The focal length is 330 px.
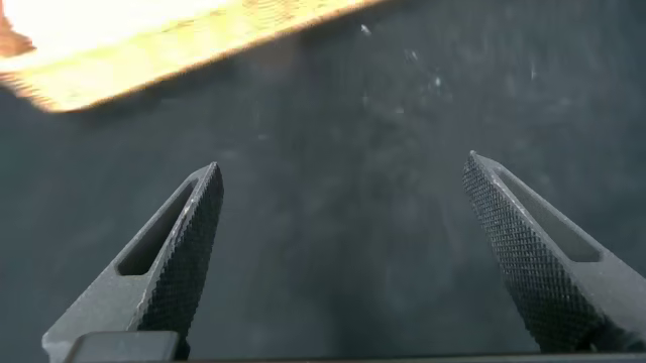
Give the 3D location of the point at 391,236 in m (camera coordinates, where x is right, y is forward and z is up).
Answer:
(0.064, 0.280, -0.048)

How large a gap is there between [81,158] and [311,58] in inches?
8.89

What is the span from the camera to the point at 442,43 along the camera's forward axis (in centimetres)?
32.9

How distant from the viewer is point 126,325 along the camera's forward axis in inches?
2.40

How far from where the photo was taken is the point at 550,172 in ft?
0.995

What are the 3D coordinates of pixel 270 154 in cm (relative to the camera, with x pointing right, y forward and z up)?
(-4.1, 28.9, 2.2)

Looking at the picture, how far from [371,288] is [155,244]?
21.9 centimetres

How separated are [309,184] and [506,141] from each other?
0.630 ft

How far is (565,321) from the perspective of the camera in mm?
73

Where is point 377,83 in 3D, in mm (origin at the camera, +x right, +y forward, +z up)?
(58, 316, 94)

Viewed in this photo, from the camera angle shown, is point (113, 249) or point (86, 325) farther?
point (113, 249)

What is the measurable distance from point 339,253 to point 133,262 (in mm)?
211

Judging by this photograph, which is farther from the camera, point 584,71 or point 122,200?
point 584,71

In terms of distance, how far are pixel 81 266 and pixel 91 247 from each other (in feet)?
0.054

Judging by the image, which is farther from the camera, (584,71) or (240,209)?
(584,71)

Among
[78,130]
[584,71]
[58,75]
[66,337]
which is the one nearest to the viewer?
[66,337]

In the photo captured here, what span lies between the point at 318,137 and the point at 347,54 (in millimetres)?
93

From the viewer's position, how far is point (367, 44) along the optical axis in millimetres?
325

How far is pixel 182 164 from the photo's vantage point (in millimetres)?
283

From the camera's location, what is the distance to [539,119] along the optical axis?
315mm

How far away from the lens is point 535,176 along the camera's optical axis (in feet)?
0.989

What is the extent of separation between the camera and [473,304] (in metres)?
0.272

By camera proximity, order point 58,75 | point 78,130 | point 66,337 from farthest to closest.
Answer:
point 78,130 > point 58,75 > point 66,337
